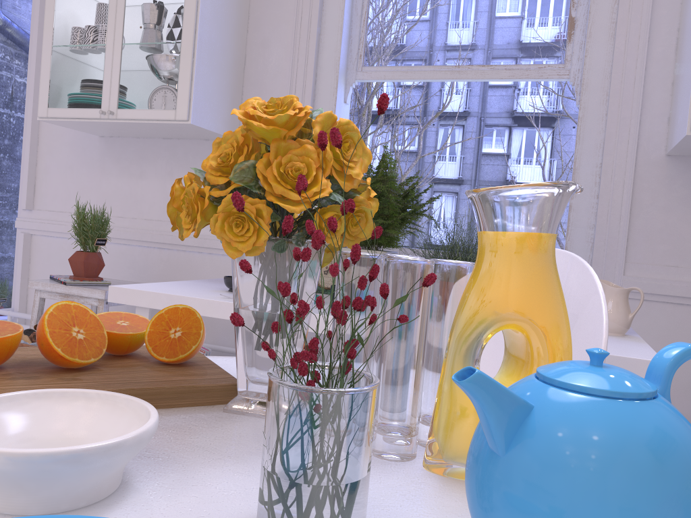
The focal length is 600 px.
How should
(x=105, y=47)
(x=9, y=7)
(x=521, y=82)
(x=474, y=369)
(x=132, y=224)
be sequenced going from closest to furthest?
(x=474, y=369), (x=105, y=47), (x=132, y=224), (x=9, y=7), (x=521, y=82)

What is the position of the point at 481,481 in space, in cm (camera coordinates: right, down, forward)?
(8, 13, 34)

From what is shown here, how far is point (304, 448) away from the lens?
367mm

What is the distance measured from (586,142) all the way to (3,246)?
372 cm

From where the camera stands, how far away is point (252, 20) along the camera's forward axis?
278 cm

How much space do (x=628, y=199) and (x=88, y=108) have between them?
7.41 feet

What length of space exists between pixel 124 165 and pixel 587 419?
3.04 meters

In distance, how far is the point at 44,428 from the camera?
1.57ft

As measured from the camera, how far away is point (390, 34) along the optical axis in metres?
2.71

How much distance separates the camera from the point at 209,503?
17.0 inches

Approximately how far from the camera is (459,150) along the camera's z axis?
5.78 meters

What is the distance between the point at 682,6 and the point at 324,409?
2.40 m

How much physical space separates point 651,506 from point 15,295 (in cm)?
355

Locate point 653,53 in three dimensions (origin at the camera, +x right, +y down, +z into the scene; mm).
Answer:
(1143, -762, 2220)

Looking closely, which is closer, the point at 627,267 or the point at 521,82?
the point at 627,267

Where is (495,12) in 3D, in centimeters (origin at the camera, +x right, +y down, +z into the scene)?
(64, -105, 256)

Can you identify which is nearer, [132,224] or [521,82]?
[132,224]

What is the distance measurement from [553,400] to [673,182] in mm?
2194

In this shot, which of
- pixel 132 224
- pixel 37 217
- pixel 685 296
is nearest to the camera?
pixel 685 296

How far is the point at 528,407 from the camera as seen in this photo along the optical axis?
331 mm

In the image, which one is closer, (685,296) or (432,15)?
(685,296)

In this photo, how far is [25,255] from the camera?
3.22 metres

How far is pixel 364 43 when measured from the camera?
9.02 feet
